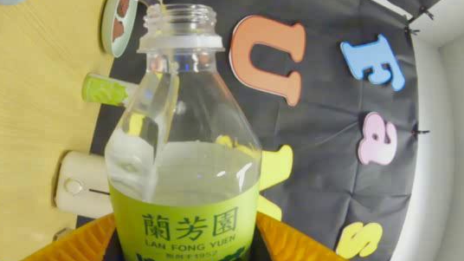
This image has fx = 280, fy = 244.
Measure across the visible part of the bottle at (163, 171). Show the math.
Real span ≈ 5.5 cm
Edge pixels: (107, 171), (260, 171)
Apparent span = 260 - 107 = 153 px
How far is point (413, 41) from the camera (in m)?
1.067
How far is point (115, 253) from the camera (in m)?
0.098
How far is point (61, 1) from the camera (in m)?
0.360
